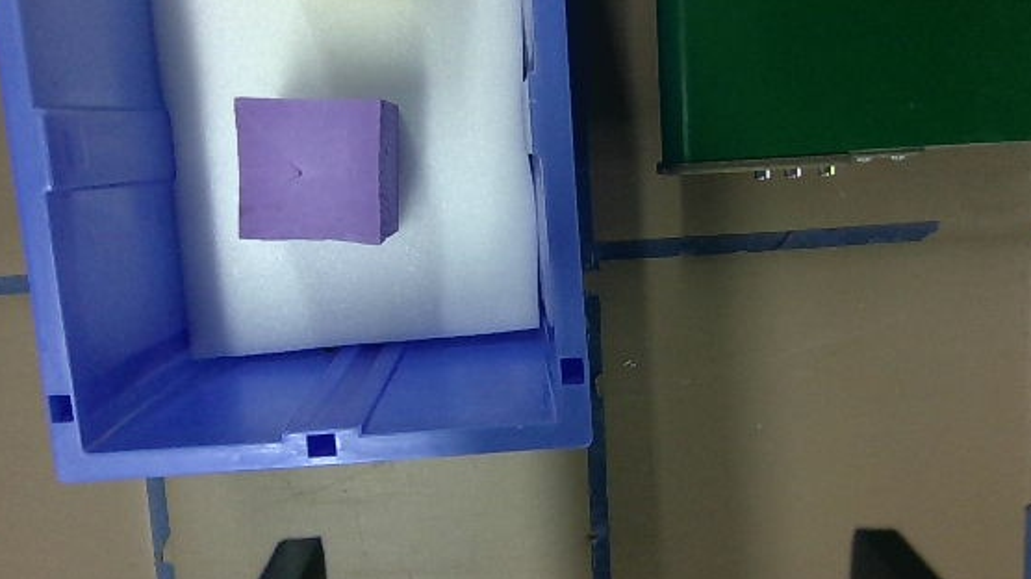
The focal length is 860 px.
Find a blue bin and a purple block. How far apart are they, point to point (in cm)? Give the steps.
Blue bin: at (136, 407), depth ~ 36.6 cm
Purple block: at (318, 160), depth ~ 35.6 cm
Difference across the image ~ 13.1 cm
Depth difference = 36.6 - 35.6 = 1.0 cm
Distance = sqrt(difference across the image**2 + depth difference**2) = sqrt(13.1**2 + 1.0**2) = 13.1 cm
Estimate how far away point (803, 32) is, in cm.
36.5
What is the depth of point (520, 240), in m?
0.421
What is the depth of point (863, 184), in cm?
44.5
